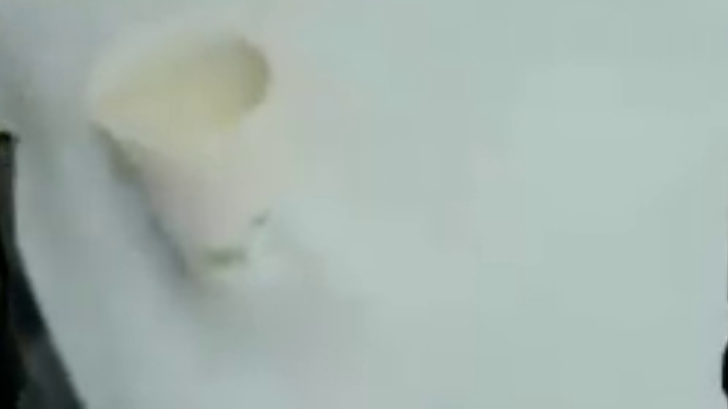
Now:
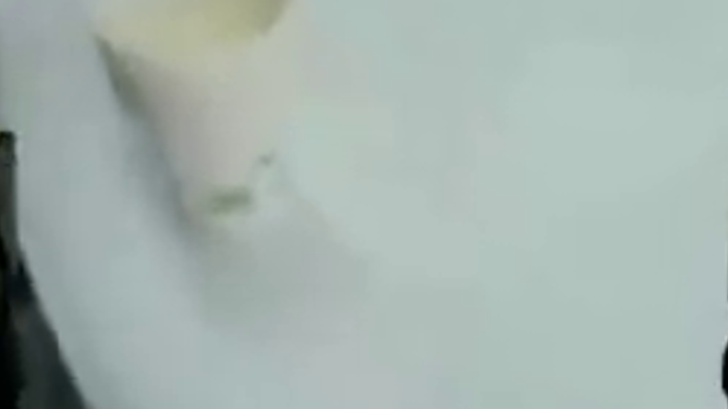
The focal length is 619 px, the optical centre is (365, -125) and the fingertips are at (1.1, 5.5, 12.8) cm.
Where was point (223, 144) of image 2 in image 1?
[218, 213]
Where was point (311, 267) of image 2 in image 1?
[305, 311]
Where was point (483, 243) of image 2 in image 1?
[474, 281]
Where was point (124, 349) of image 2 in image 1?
[131, 386]
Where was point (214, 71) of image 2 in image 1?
[207, 151]
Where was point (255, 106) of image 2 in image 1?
[248, 178]
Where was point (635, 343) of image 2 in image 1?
[629, 361]
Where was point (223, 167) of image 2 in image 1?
[219, 232]
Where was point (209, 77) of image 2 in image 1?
[201, 158]
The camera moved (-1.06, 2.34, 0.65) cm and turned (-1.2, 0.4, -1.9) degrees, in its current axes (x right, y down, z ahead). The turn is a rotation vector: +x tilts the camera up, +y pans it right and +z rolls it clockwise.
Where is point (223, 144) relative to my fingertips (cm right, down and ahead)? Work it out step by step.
Same point in image 1: (218, 213)
Lens distortion: too large to triangulate
Depth by eye ≈ 20.6 cm
Right of the camera ≈ -5.1 cm
Down from the camera ≈ 9.8 cm
From the fingertips = (right, down, depth) - fingertips = (-5.1, 9.8, 20.6) - (1.1, 5.5, 12.8) = (-6.2, 4.3, 7.8) cm
Between the fingers? no
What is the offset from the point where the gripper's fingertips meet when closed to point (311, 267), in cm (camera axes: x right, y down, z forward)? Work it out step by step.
Same point in image 1: (305, 311)
Lens distortion: too large to triangulate
Depth by eye ≈ 21.9 cm
Right of the camera ≈ -2.2 cm
Down from the camera ≈ 16.3 cm
From the fingertips = (right, down, depth) - fingertips = (-2.2, 16.3, 21.9) - (1.1, 5.5, 12.8) = (-3.3, 10.8, 9.1) cm
Between the fingers? no
